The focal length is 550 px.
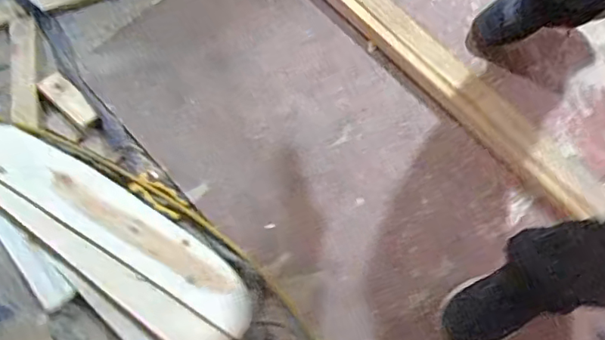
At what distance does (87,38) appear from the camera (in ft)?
3.824

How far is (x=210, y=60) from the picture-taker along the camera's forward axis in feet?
3.599

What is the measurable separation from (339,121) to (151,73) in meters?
0.392

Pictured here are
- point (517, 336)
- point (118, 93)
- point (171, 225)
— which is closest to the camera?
point (517, 336)

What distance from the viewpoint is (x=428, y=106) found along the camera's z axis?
1051 millimetres

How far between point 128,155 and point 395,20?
59.6 cm

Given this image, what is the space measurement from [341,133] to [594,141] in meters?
0.475

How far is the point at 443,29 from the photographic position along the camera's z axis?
1.121 m

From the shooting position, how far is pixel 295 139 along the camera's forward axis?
1.041 metres

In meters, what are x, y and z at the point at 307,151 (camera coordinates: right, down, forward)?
(0.009, -0.035, 1.036)

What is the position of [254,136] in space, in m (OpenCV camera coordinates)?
(-0.092, -0.064, 1.045)

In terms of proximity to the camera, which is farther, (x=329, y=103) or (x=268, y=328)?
(x=329, y=103)

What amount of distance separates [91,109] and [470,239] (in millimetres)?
767

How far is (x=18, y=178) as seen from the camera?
1.007m

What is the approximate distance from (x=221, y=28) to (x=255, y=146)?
26.8 cm

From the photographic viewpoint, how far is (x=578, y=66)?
108.0 cm

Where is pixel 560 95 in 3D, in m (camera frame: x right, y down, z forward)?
(0.503, -0.145, 1.066)

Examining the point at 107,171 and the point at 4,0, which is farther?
the point at 4,0

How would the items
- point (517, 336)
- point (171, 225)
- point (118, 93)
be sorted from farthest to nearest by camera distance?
point (118, 93)
point (171, 225)
point (517, 336)

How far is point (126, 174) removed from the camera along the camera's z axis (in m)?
1.042

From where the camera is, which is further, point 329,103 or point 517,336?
point 329,103

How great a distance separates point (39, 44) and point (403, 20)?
30.19 inches

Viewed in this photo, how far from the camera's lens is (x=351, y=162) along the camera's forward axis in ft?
3.374
